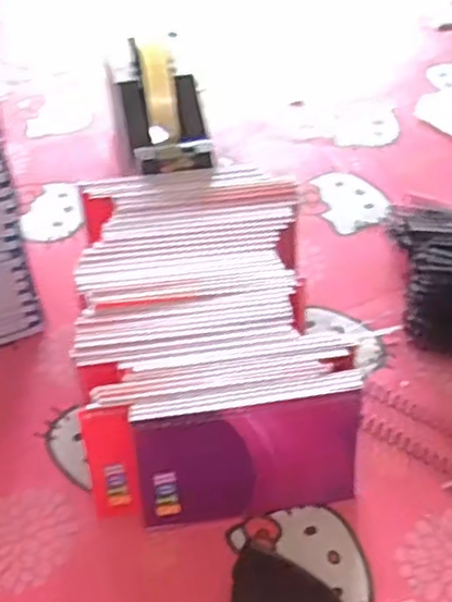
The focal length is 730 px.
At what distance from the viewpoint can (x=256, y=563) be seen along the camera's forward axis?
39.6 cm

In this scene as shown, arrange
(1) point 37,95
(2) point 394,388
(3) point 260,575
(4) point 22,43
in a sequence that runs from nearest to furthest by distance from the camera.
1. (3) point 260,575
2. (2) point 394,388
3. (1) point 37,95
4. (4) point 22,43

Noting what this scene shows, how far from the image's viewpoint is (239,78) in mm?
804

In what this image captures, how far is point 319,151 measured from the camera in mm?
675

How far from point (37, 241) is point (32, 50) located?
0.33 meters

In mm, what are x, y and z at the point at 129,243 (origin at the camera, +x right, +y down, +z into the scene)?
(-65, -39, 489)

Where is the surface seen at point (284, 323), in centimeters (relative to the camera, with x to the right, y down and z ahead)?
(3.6, 1.4, 44.2)

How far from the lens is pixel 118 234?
19.46 inches

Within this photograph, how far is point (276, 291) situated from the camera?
0.46 m

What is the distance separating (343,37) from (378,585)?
657mm

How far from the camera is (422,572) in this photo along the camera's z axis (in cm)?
41.3

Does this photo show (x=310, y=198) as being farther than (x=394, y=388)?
Yes

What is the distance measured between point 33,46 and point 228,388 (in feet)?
1.93

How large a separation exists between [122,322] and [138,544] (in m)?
0.13

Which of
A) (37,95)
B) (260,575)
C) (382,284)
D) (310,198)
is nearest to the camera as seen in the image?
(260,575)

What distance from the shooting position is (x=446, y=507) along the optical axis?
441 millimetres

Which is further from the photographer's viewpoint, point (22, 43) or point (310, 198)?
point (22, 43)

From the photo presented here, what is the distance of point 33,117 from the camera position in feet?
2.42

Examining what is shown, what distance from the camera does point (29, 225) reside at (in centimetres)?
61.1

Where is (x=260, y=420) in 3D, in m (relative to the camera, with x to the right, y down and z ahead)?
(0.020, 0.068, 0.411)

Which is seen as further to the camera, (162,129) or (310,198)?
(310,198)

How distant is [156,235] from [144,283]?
4.5 centimetres

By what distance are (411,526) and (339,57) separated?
1.839 feet
